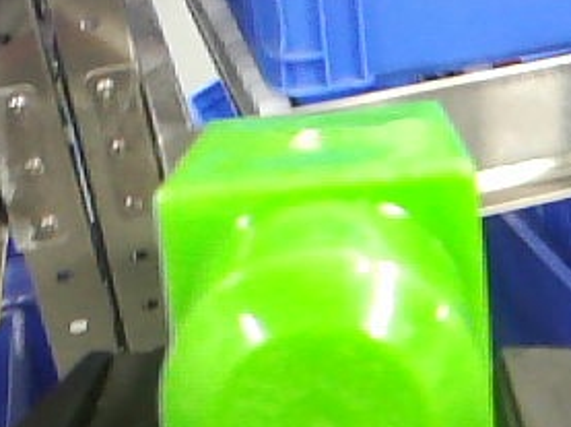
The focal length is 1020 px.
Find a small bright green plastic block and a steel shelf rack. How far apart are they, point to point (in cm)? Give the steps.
Small bright green plastic block: pixel (320, 296), depth ≈ 8.7 cm
Steel shelf rack: pixel (25, 29), depth ≈ 66.0 cm
Gap in the image plane ≈ 20.9 cm
Depth gap = 66.0 − 8.7 = 57.3 cm
Total distance = √(gap in the image plane² + depth gap²) = √(20.9² + 57.3²) = 61.0 cm
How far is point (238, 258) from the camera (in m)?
0.09
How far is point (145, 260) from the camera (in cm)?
77.4
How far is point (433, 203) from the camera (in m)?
0.10
